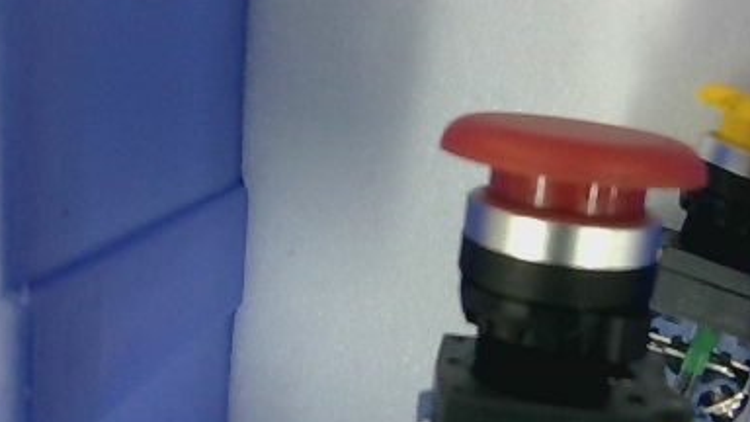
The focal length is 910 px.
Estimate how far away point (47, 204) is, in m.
0.144
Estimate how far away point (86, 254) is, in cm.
15.9
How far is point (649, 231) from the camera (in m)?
0.132
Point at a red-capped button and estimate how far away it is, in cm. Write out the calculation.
Location: (557, 167)
Edge pixels: (463, 157), (702, 185)
Size in pixels = √((702 - 463)² + (185 - 157)²) = 241 px
True size ≈ 3.6 cm
Depth = focal length × true size / size in pixels = 910 × 3.6 / 241 = 13.6 cm
